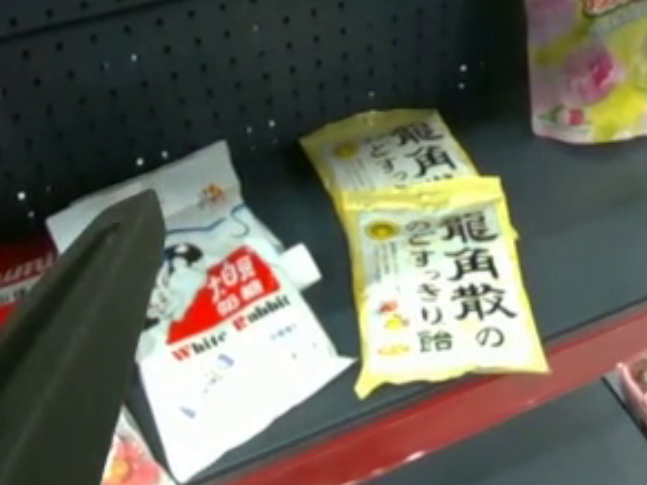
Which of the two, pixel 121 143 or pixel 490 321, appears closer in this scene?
pixel 490 321

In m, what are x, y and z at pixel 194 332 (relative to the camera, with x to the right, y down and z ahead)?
(-0.083, 0.060, 0.497)

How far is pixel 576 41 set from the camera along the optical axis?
0.609 m

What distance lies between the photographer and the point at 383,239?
561mm

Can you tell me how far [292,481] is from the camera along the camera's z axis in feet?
1.572

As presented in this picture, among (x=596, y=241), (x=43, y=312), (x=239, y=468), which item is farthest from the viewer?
(x=596, y=241)

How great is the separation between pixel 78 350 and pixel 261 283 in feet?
1.387

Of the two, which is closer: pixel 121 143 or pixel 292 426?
pixel 292 426

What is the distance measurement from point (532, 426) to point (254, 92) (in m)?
0.528

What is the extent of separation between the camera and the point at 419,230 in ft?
1.860

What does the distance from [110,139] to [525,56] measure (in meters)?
0.392

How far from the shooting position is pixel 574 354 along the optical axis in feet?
1.712

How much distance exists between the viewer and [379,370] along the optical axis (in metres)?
0.485

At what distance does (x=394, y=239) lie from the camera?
56.0 cm

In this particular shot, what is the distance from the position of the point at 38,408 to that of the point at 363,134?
0.590 m

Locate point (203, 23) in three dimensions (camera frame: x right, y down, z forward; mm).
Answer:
(-90, -169, 582)

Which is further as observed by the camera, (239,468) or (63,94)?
(63,94)

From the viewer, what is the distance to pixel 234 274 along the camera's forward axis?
52.0cm

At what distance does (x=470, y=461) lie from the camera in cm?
84.7

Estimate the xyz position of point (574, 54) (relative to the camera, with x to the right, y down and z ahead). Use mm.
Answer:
(218, -162, 614)

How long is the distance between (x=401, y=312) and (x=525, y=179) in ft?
0.648

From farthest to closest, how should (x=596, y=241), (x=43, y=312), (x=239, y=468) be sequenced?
(x=596, y=241) > (x=239, y=468) > (x=43, y=312)

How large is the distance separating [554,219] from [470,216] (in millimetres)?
79
